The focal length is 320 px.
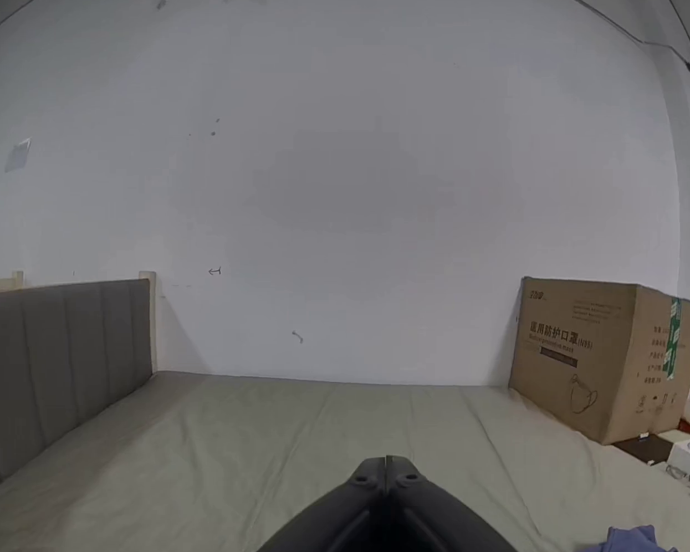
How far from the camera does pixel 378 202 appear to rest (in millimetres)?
1189

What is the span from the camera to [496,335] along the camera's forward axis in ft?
4.01

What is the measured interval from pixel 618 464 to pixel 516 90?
62.56 inches

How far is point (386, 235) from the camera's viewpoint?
1.19 meters

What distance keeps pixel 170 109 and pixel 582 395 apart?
75.29 inches

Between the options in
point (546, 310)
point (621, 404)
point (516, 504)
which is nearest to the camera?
point (516, 504)

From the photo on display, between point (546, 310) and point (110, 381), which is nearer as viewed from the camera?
point (110, 381)

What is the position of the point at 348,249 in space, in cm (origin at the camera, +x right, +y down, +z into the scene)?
(1.3, -9.9, 118.1)

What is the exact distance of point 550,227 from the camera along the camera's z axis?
123.4 cm

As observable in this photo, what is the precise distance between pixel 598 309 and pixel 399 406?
0.73 metres

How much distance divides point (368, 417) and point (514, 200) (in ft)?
3.51

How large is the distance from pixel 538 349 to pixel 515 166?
0.80 metres

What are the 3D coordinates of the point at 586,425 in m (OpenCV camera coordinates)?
(0.756, 0.447, 0.710)

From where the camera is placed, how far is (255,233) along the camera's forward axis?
115.8cm

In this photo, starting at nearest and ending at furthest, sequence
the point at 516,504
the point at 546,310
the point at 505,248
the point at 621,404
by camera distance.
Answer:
the point at 516,504
the point at 621,404
the point at 546,310
the point at 505,248

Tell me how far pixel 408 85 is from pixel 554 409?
1420mm

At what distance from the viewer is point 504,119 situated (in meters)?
1.22

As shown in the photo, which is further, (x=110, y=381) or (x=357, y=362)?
(x=357, y=362)

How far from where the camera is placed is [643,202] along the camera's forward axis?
4.206ft

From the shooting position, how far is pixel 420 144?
1.20 m

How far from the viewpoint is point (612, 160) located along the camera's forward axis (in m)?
1.26

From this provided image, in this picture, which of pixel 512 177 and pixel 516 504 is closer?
pixel 516 504

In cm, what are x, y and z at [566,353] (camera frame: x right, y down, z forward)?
(77.2, 24.9, 89.5)
